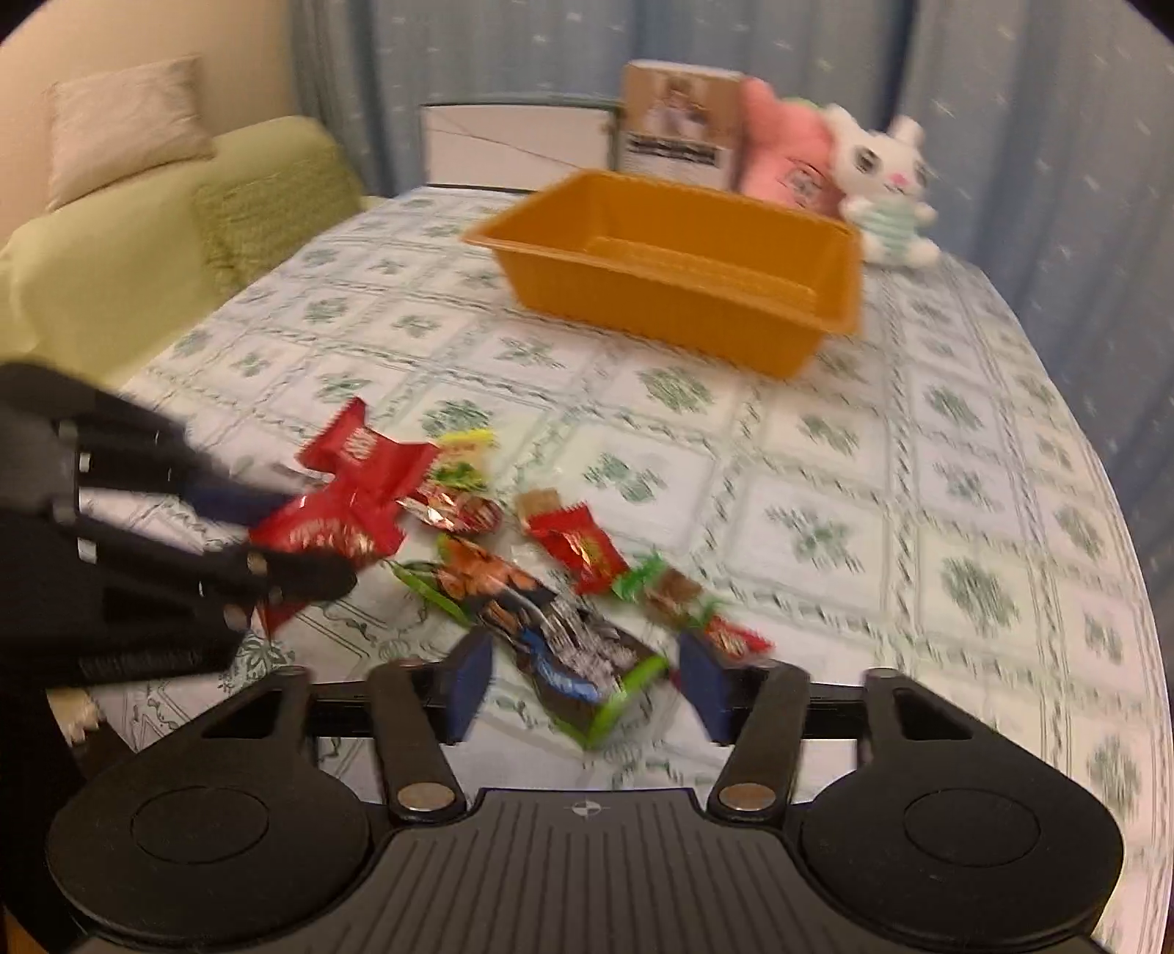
From the camera's view, would pushing the green-edged snack pouch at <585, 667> on its left side make it slide toward the white bunny plush?
[1] no
[2] yes
-> 2
If the green-edged snack pouch drifted to the left in the image, would it gain clearance from the white bunny plush?
[1] yes
[2] no
-> 1
Moving at the same steady speed straight from the camera, which could the gripper reach last, the white bunny plush or the small red packet at <569, 534>?
[1] the small red packet
[2] the white bunny plush
-> 2
